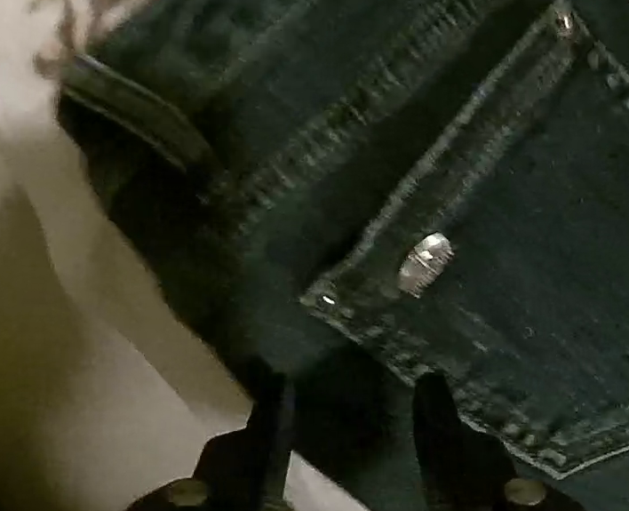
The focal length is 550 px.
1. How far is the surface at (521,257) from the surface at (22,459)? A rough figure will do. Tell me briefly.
About 66 centimetres, straight-line.
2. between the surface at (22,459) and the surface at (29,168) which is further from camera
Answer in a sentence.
The more distant is the surface at (22,459).
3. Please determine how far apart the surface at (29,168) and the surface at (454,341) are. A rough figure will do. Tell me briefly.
18 centimetres or so.
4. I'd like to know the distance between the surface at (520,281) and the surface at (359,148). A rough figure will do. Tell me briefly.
Best guess: 6 centimetres.
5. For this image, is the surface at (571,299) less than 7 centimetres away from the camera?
No.
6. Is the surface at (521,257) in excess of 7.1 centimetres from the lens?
Yes.
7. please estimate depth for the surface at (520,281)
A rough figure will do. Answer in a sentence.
It's roughly 14 centimetres from the lens.
